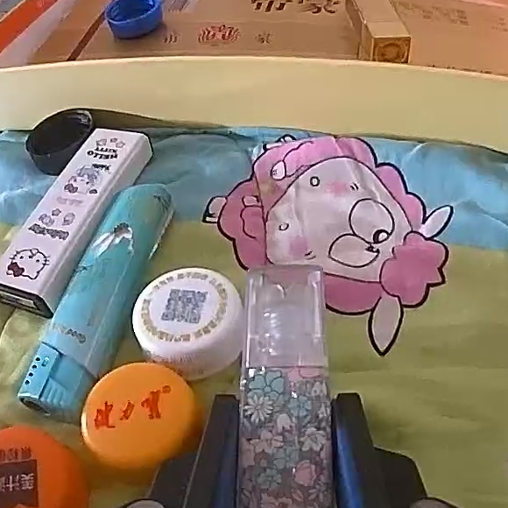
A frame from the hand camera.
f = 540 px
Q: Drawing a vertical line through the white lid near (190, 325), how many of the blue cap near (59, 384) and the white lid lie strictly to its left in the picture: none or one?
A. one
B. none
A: A.
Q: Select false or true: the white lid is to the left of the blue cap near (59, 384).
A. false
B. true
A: A.
